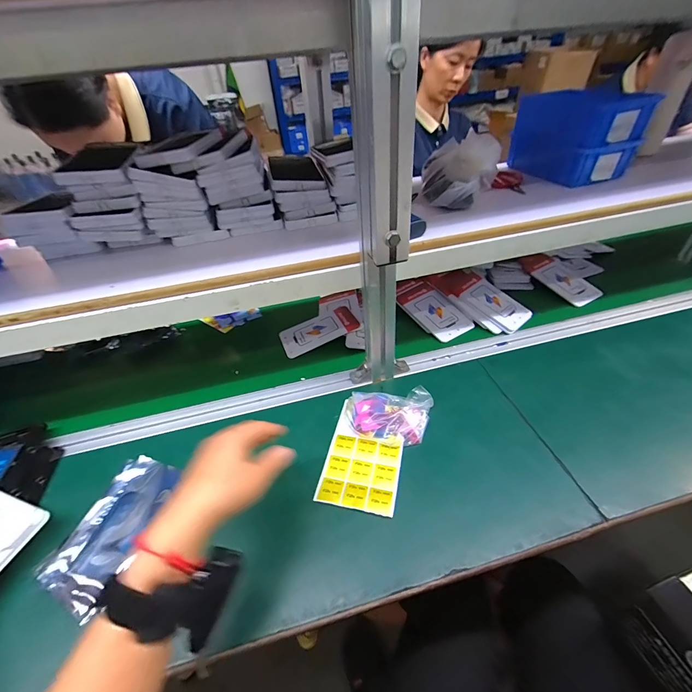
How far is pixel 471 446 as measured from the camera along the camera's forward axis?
1.582 ft

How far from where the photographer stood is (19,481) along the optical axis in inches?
18.11

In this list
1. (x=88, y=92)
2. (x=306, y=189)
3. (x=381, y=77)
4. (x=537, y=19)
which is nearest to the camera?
(x=381, y=77)

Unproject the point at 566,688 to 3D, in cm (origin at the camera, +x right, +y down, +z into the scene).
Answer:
(29.9, 46.7, 44.6)

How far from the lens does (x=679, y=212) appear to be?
1.966 feet

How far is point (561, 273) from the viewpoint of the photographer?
2.494ft

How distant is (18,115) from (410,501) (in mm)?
913

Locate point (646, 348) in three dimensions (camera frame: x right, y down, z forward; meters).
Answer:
(0.534, 0.004, 0.582)

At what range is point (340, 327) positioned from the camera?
66.6cm

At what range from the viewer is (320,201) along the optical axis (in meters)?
0.54

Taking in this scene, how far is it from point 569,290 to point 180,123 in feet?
3.09

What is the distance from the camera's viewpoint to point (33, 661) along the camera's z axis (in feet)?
1.20

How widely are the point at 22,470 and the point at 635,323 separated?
3.459ft

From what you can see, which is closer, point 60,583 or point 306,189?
point 60,583

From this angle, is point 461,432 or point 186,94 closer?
point 461,432

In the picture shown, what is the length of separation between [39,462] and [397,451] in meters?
0.53

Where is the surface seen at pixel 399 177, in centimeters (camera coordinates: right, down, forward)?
(5.3, -16.9, 32.9)

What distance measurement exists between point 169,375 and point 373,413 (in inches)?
16.57

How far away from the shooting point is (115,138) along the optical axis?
2.236 feet

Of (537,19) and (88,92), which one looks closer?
(537,19)

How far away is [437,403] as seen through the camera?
528 millimetres

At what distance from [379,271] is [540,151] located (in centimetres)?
46.0

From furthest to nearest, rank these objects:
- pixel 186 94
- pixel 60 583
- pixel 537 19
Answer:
pixel 186 94
pixel 60 583
pixel 537 19
